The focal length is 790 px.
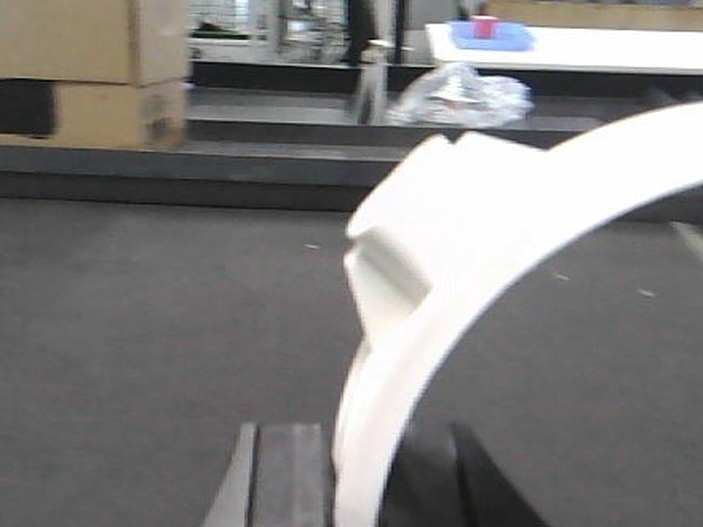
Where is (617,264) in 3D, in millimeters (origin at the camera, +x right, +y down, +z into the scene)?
(320, 1, 958)

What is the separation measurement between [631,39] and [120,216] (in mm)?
1780

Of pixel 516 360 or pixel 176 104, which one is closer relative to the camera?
pixel 516 360

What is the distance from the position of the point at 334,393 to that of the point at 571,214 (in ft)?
2.090

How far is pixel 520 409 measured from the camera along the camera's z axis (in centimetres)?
69.9

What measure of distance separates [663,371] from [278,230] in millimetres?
488

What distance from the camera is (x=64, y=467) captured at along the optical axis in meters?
0.618

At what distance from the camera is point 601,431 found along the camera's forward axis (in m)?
0.675

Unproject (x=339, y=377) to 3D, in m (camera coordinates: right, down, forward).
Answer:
(-0.011, 0.106, 0.733)

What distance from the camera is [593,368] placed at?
761 millimetres

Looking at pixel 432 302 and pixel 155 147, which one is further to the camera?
pixel 155 147

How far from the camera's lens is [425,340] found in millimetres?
88

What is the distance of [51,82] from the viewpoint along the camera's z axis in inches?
40.83

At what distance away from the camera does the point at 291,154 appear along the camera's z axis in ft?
3.897

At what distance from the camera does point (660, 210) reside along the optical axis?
1.055 m

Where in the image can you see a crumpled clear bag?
(457, 93)

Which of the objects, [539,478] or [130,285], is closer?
[539,478]

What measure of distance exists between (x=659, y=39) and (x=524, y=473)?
2.018 m
